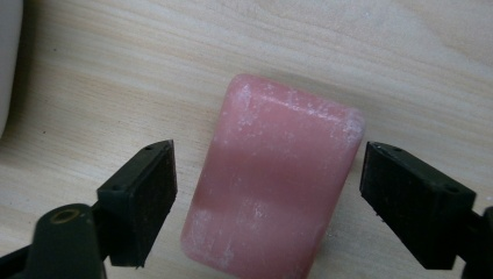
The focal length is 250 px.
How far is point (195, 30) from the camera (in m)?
0.119
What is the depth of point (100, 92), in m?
0.128
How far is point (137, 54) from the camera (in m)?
0.124
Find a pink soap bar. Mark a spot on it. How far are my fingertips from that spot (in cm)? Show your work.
Where the fingertips would meet: at (266, 154), depth ≈ 11.2 cm
Pink soap bar: at (285, 144), depth ≈ 8.9 cm
Forward = object depth - fingertip depth = 8.9 - 11.2 = -2.3 cm
Right of the fingertips ≈ 0.5 cm
Down from the fingertips ≈ -0.5 cm
Straight-line distance = √(forward² + right² + down²) = √((-2.3)² + 0.5² + (-0.5)²) = 2.4 cm
